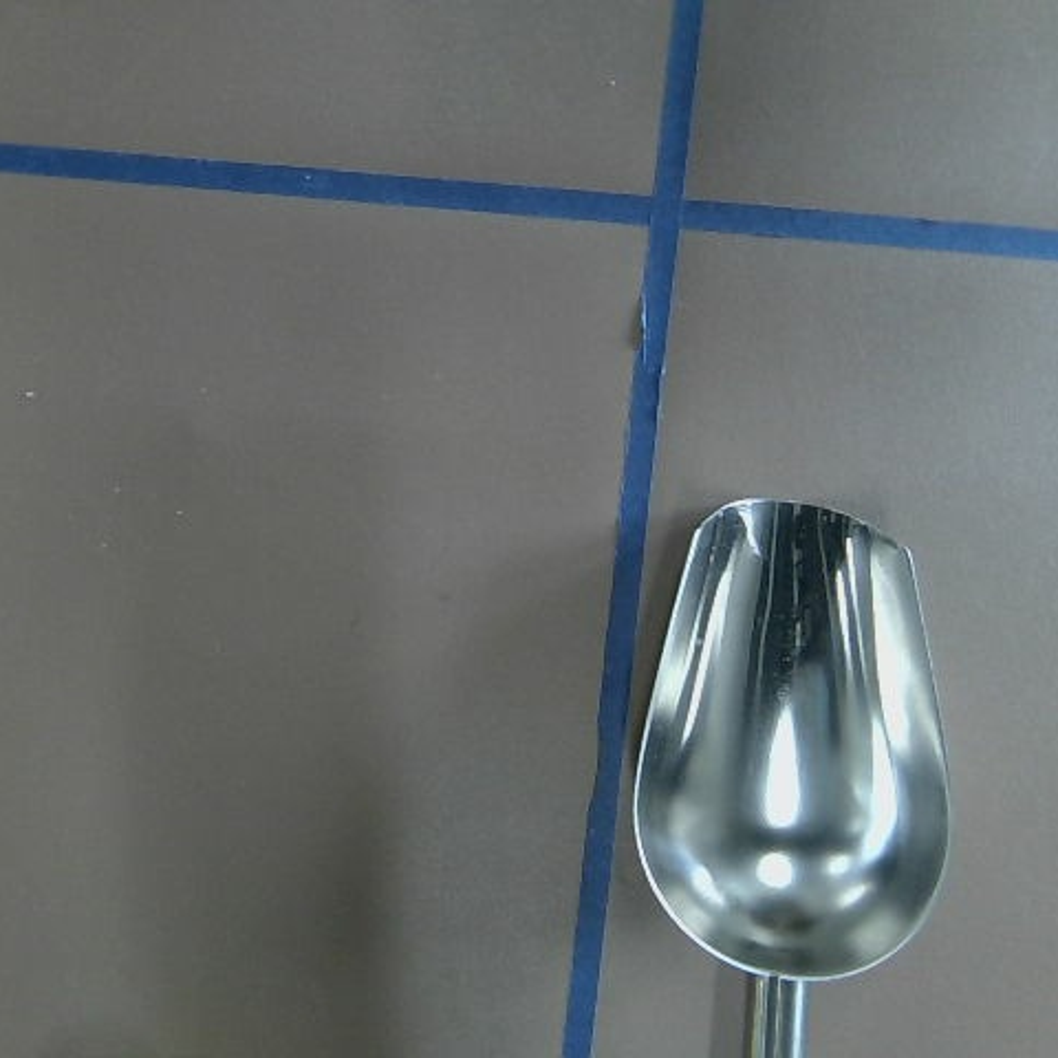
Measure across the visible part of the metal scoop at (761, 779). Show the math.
Real span ≈ 10.0 cm
Edge pixels: (635, 779), (946, 779)
Apparent span = 946 − 635 = 311 px
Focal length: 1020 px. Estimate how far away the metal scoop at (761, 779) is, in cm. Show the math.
Depth = focal length × real span / apparent span = 1020 × 10.0 / 311 = 32.8 cm
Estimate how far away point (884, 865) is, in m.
0.328
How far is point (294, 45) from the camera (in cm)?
34.9
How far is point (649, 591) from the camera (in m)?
0.352
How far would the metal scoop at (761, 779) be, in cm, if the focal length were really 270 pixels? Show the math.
Depth = focal length × real span / apparent span = 270 × 10.0 / 311 = 8.7 cm
